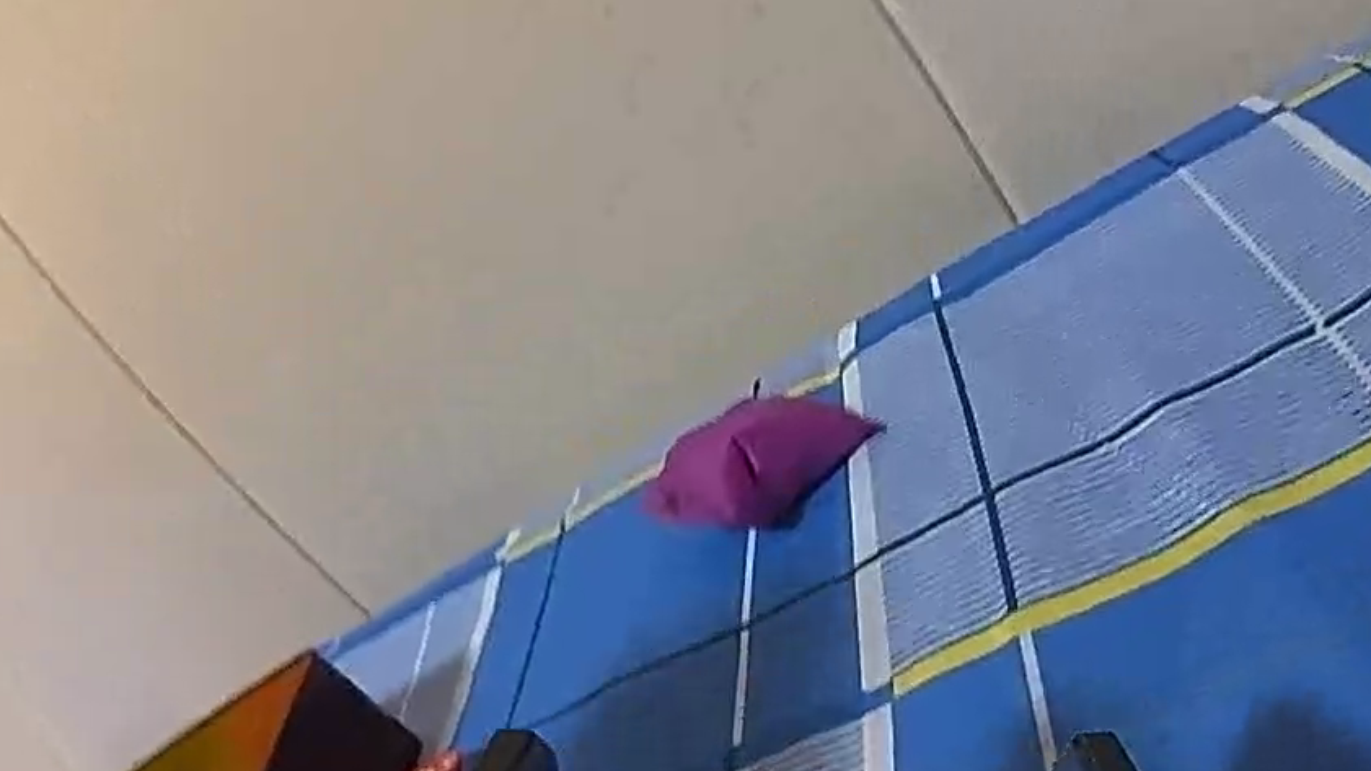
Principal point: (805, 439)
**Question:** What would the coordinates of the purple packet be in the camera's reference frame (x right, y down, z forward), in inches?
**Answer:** (-0.5, -0.3, 11.6)

